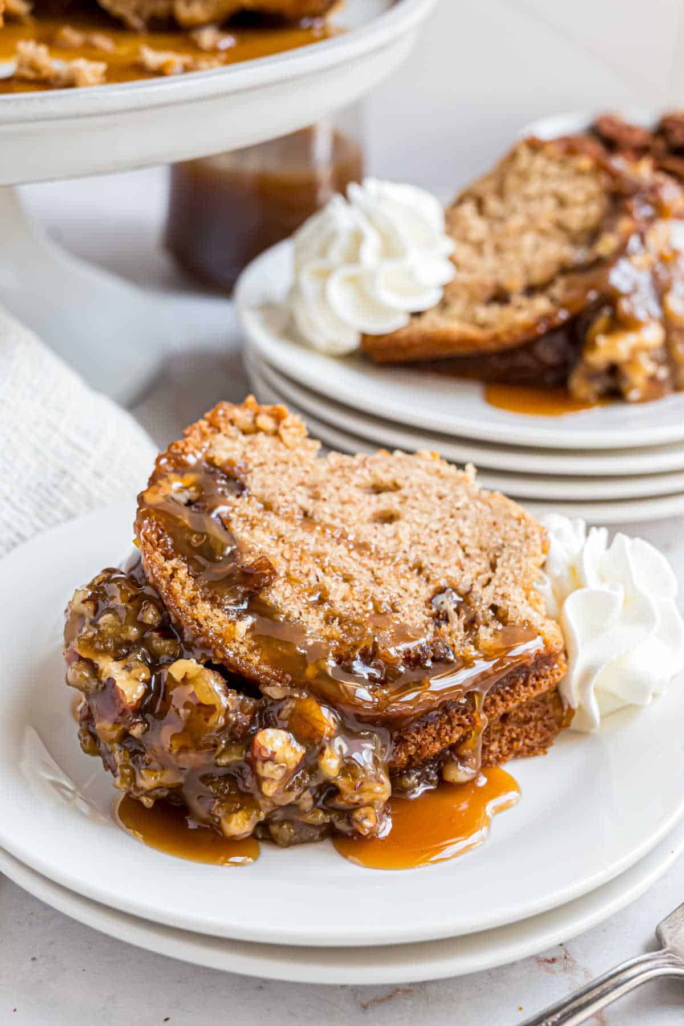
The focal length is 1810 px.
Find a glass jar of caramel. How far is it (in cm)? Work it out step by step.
Pixel: (257, 195)
Endpoints: (169, 251), (360, 133)
Size in the image = sqrt((360 - 169)^2 + (251 - 133)^2) = 225 px
True size ≈ 9.6 cm
Distance = focal length * true size / size in the image = 1810 * 9.6 / 225 = 77.2 cm
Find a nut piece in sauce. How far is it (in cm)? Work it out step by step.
Pixel: (275, 758)
Endpoints: (269, 797), (279, 731)
Size in the image = sqrt((279 - 269)^2 + (797 - 731)^2) = 67 px
True size ≈ 1.5 cm
Distance = focal length * true size / size in the image = 1810 * 1.5 / 67 = 40.5 cm
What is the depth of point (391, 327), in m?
0.644
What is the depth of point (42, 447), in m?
0.578
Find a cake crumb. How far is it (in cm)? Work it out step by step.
Pixel: (52, 72)
Endpoints: (16, 58), (105, 79)
Size in the image = sqrt((105 - 16)^2 + (79 - 58)^2) = 91 px
True size ≈ 2.6 cm
Distance = focal length * true size / size in the image = 1810 * 2.6 / 91 = 51.7 cm
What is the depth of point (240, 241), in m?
0.785
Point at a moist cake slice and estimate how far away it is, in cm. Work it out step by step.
Pixel: (312, 631)
Endpoints: (66, 647), (554, 623)
Size in the image = sqrt((554 - 66)^2 + (647 - 623)^2) = 489 px
True size ≈ 12.0 cm
Distance = focal length * true size / size in the image = 1810 * 12.0 / 489 = 44.4 cm
